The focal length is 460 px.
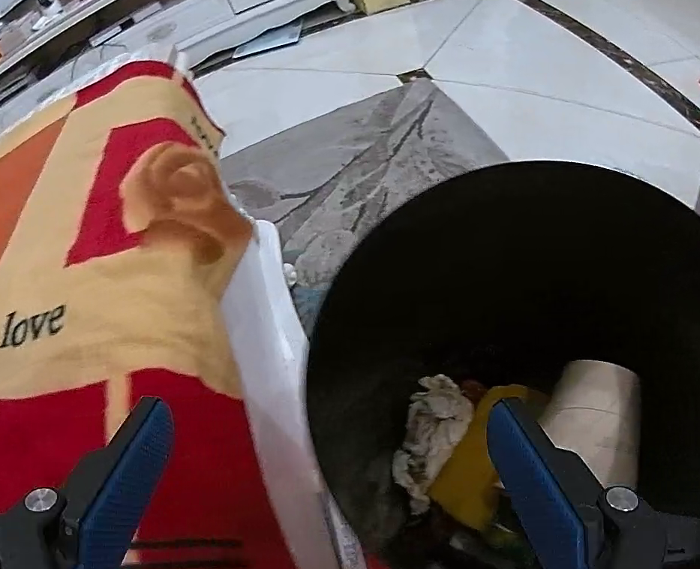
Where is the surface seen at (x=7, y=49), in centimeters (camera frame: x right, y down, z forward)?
(-132.2, -92.5, 126.3)

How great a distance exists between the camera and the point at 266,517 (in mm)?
167

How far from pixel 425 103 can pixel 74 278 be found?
3.421ft

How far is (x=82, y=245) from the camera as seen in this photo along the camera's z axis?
0.793ft

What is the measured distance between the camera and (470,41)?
126.2 cm

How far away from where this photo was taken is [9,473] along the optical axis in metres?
0.159

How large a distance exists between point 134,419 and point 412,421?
0.224 meters

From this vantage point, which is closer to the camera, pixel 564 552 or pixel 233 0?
pixel 564 552

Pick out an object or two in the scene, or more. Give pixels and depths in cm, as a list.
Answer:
- yellow wrapper (470, 470): 27.4 cm
- crumpled tissue (432, 425): 29.0 cm
- paper cup (605, 410): 22.8 cm
- black liner (657, 260): 19.8 cm

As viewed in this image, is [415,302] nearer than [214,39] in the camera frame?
Yes

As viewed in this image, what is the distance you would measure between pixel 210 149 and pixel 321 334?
0.263 metres

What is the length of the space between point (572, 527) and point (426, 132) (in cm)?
104.9

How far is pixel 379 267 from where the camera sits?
0.723 feet

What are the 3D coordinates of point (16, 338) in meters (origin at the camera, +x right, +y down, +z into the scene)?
(-0.186, 0.031, 0.210)

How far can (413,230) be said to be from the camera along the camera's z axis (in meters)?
0.224

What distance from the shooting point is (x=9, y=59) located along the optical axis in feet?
4.185

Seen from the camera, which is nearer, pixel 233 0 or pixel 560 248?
pixel 560 248

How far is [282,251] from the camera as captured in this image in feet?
2.988
